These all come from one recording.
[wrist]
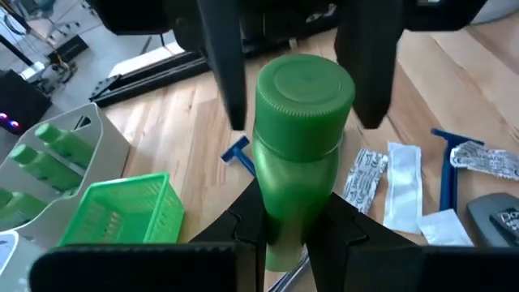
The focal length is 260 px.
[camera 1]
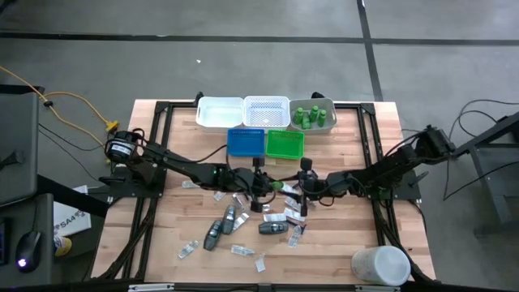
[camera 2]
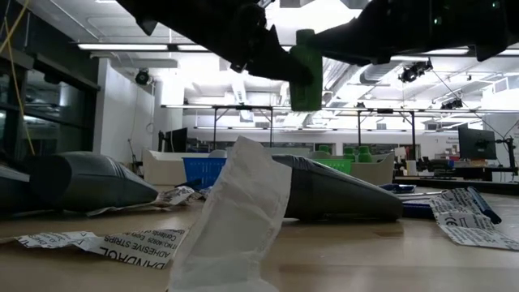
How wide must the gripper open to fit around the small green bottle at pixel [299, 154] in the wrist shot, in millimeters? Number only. 22
